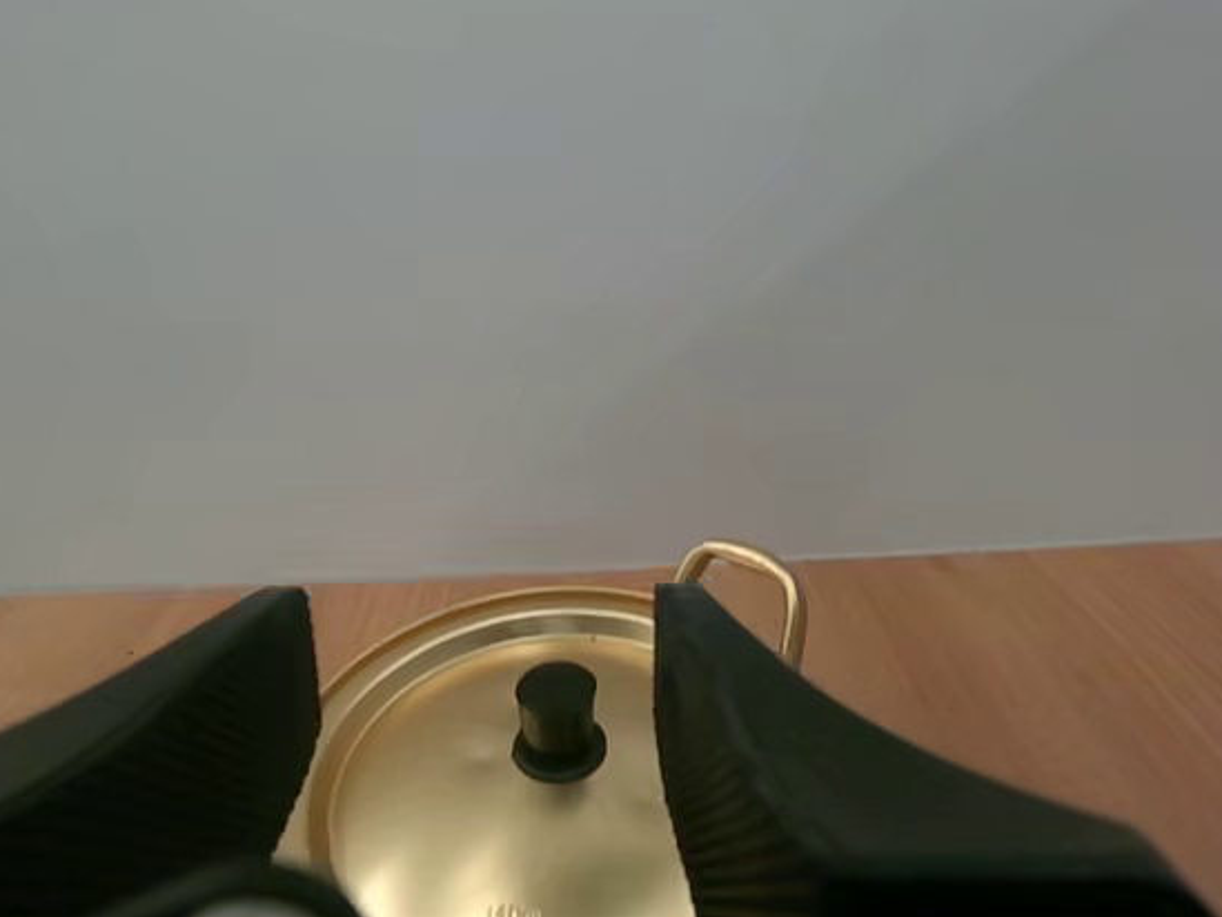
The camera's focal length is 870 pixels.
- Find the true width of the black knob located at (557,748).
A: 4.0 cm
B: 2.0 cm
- B
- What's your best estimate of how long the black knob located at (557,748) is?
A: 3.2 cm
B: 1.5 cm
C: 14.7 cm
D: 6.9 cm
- A
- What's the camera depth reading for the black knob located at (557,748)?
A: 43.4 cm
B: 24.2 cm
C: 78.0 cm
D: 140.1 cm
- B
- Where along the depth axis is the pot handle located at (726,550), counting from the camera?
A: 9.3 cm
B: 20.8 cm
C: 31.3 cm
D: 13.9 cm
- C
